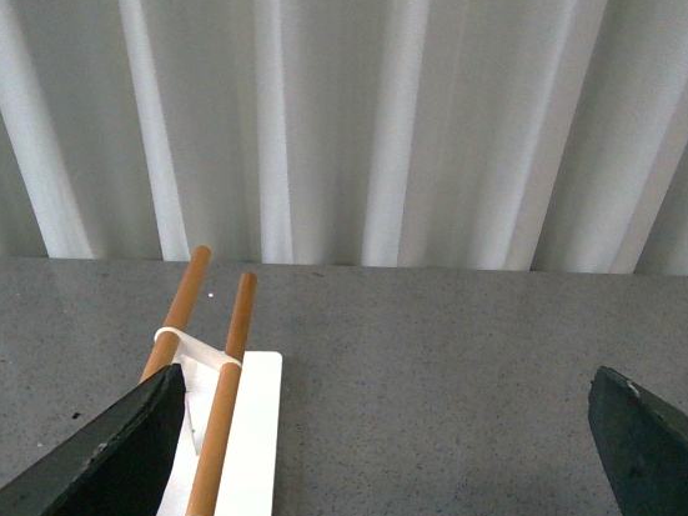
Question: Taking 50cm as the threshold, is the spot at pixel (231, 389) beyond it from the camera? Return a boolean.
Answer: false

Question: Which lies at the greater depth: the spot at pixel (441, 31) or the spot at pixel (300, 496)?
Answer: spot at pixel (441, 31)

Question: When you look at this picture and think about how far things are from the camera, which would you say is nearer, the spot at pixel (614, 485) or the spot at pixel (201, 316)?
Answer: spot at pixel (614, 485)

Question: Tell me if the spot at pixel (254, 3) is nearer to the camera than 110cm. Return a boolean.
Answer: true

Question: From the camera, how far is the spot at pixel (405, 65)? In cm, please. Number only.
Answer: 55.7

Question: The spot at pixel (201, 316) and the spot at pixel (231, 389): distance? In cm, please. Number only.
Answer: 27.7

